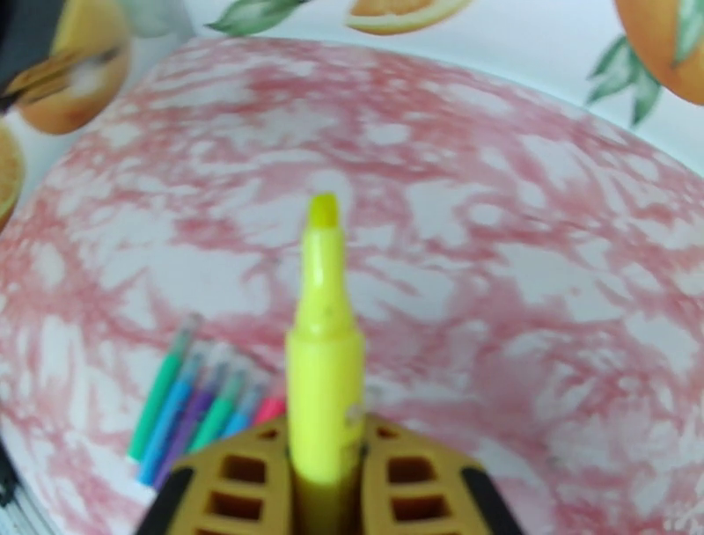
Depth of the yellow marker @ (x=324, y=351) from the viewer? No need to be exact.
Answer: 6 centimetres
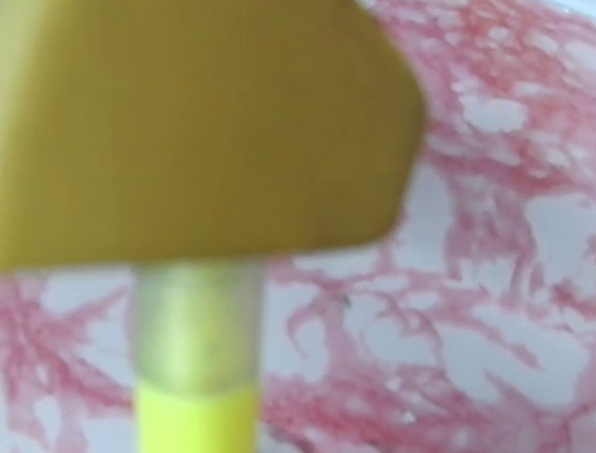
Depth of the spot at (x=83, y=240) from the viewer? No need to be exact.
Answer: 3 centimetres
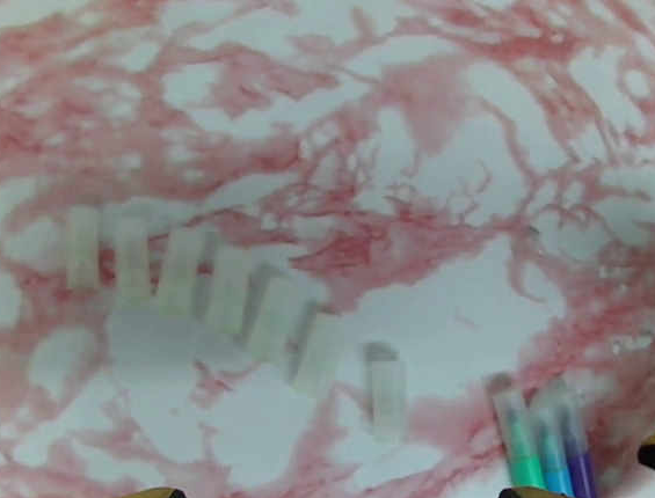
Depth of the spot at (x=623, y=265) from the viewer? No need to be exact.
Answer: 26 centimetres
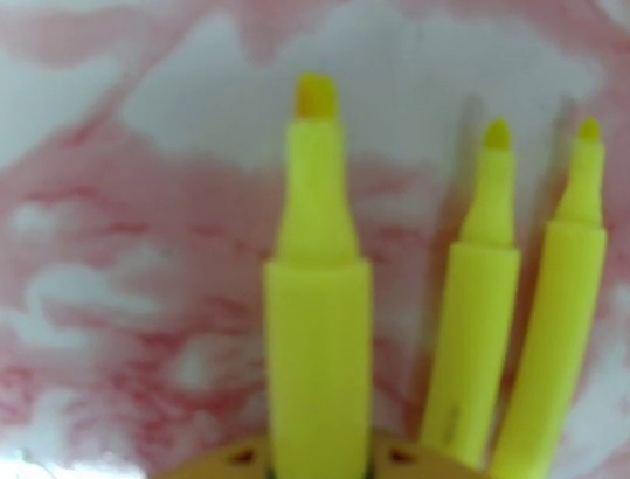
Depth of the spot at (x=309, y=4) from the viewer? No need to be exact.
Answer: 9 centimetres
